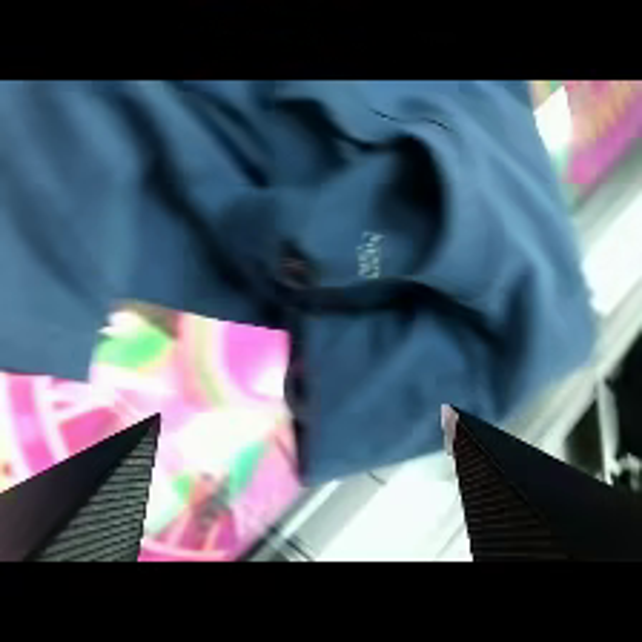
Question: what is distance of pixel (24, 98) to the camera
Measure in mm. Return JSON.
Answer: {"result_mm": 271}

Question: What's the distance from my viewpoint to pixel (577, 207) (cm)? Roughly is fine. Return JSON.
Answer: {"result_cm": 58}

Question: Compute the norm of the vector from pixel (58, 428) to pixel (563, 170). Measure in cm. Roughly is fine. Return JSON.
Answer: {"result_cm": 43}

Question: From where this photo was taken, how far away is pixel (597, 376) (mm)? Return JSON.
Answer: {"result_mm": 617}

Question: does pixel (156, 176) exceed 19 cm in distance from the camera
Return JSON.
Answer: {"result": true}

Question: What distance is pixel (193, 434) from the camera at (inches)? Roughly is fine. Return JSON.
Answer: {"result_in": 15}

